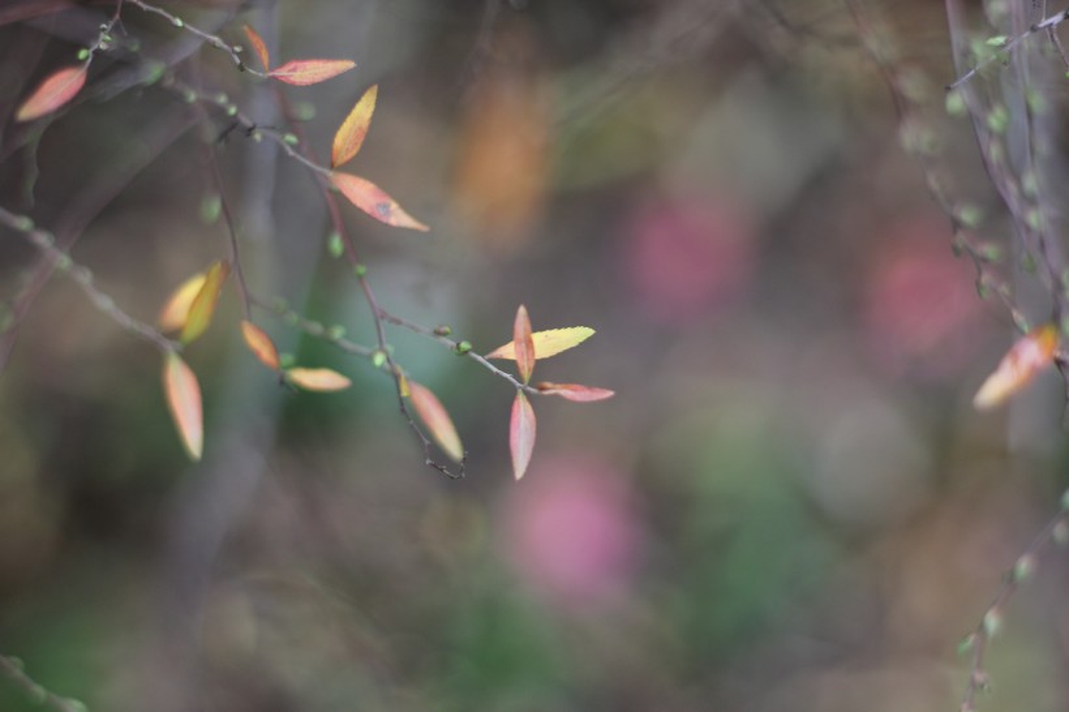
The picture puts the leaf at x=184, y=403 at a depth of 14 in.
